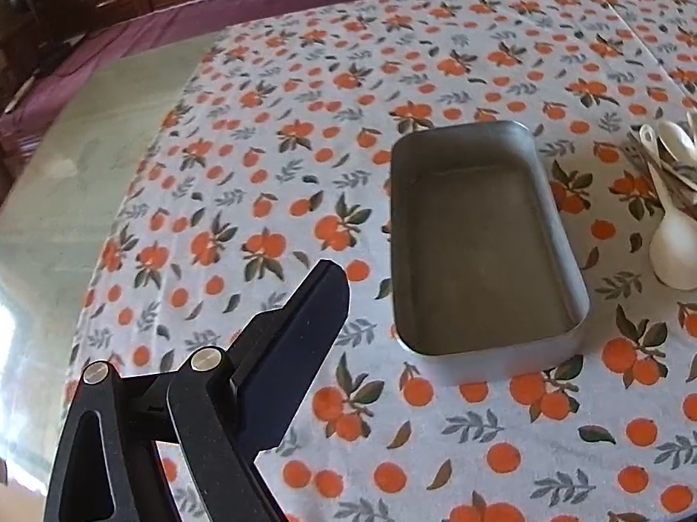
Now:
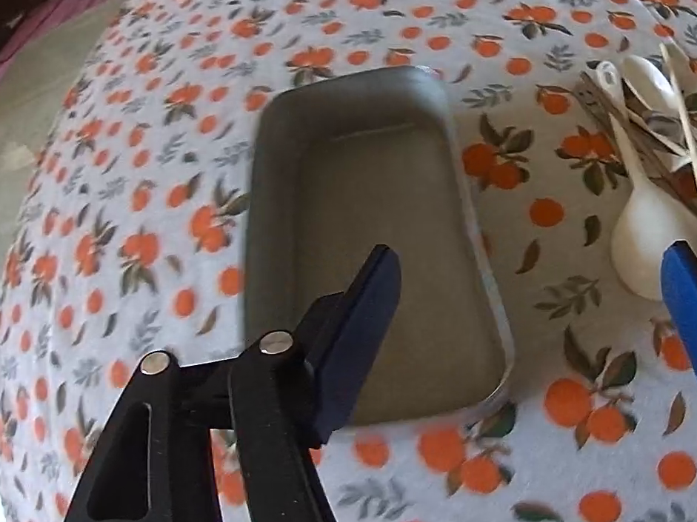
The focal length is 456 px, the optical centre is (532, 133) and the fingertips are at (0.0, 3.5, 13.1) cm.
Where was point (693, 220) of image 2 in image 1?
out of view
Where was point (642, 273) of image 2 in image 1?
[670, 271]
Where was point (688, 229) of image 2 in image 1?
out of view
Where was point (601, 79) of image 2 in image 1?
[642, 138]
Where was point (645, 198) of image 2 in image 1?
[674, 221]
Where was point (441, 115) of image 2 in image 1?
[529, 159]
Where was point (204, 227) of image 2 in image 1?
[329, 232]
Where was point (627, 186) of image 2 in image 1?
[660, 213]
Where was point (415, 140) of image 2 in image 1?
[504, 176]
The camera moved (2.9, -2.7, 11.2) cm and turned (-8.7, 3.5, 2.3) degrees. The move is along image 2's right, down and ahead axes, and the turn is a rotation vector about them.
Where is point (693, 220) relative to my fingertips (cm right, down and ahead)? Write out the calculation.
In image 1: out of view, so can't triangulate
Estimated depth: about 24.2 cm
Right of the camera: about 9.1 cm
Down from the camera: about 4.9 cm
From the fingertips = (right, down, depth) - fingertips = (9.1, 4.9, 24.2) - (0.0, 3.5, 13.1) = (9.1, 1.4, 11.1) cm
Between the fingers? no
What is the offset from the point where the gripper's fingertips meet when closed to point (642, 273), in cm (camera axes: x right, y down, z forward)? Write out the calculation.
In image 1: (670, 271)
Lens distortion: small
Without the rotation = (670, 271) rotated by (8.7, -3.5, -2.3) degrees = (640, 192)
Parallax in y = 192 - 273 = -81 px
Pixels from centre = 192 - 133 = 59 px
Depth = (focal length * move down - pixels from centre * move ahead) / parallax = (456 * (-2.7) - 59 * 11.2) / (-81) = (-1231.2 - 660.8) / (-81) = -1892 / (-81) = 23.4 cm
Right of the camera: about 5.9 cm
Down from the camera: about 7.6 cm
From the fingertips = (right, down, depth) - fingertips = (5.9, 7.6, 23.4) - (0.0, 3.5, 13.1) = (5.9, 4.1, 10.3) cm
Between the fingers? no
